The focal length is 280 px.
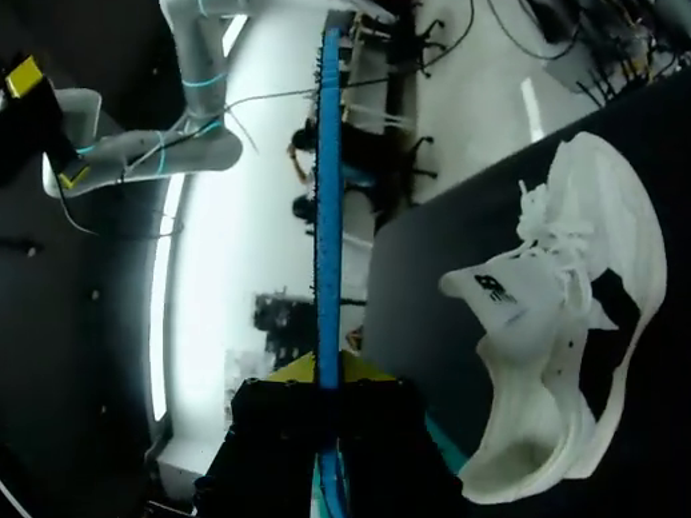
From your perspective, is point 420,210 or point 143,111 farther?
point 143,111

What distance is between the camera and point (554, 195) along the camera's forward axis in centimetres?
16.6

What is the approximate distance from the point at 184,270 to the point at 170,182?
3.531 ft

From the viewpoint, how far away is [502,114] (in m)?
1.320

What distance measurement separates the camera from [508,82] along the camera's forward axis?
3.984 feet

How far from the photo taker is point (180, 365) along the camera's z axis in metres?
2.934

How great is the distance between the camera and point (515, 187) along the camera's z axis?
29.3 centimetres

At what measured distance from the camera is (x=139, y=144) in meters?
0.376

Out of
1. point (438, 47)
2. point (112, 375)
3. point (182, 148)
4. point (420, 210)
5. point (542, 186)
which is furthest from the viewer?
point (112, 375)

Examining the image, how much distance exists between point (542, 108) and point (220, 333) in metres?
3.546

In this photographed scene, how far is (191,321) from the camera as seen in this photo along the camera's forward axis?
2.969m

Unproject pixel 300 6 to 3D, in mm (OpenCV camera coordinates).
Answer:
(-685, -4211, 3244)

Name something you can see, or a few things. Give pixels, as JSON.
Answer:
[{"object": "insole", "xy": [328, 212]}]

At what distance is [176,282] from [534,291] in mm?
3555

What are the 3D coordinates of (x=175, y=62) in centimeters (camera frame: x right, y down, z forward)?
(-228.0, -265.2, 259.4)

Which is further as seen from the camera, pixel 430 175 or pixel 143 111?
pixel 143 111

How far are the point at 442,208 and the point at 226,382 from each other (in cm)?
339.3

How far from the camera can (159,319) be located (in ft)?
8.381
